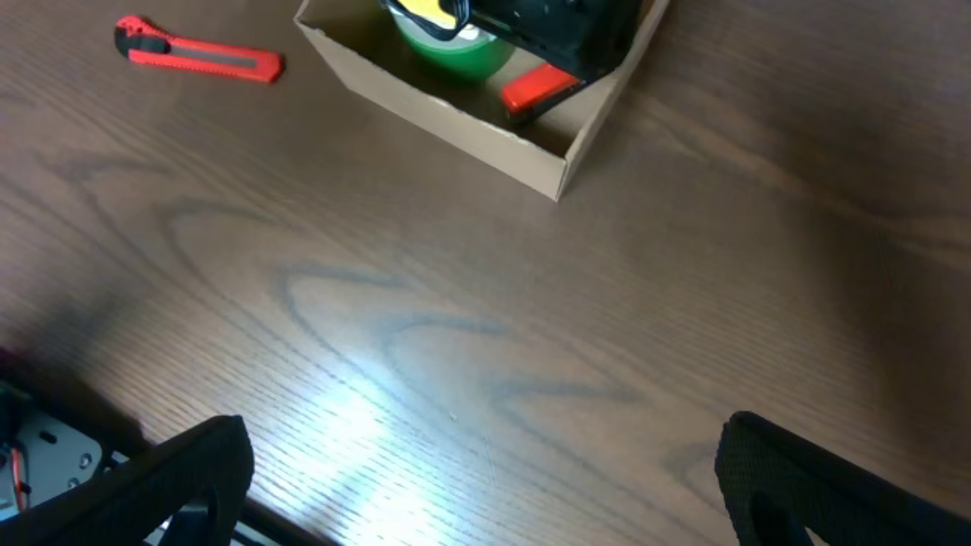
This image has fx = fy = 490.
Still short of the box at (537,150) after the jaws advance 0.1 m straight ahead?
Yes
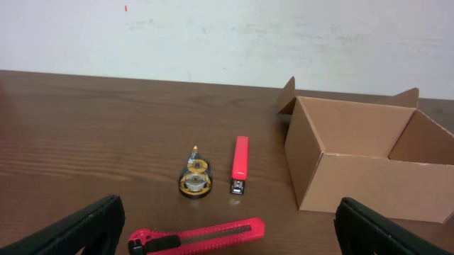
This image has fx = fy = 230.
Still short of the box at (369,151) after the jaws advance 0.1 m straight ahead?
Yes
